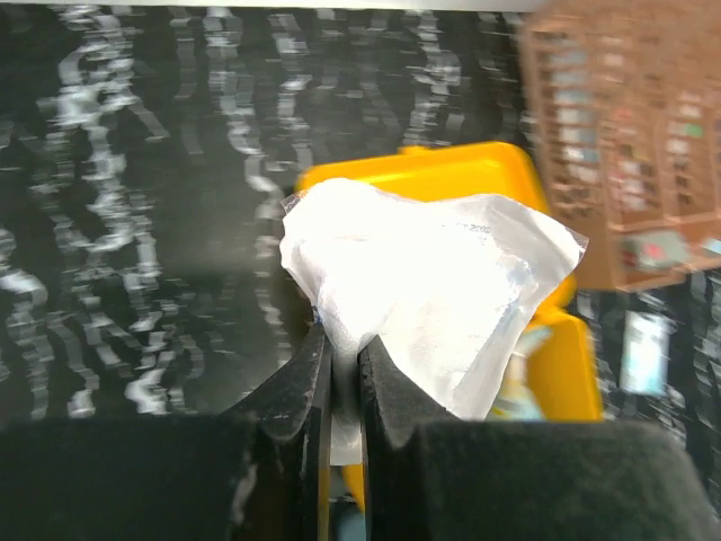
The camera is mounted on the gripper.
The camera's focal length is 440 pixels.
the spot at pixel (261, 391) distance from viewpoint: 8.7 centimetres
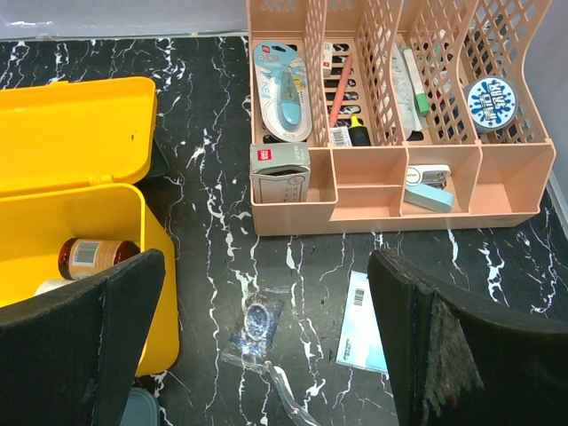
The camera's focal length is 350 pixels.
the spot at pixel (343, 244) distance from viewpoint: 41.5 centimetres
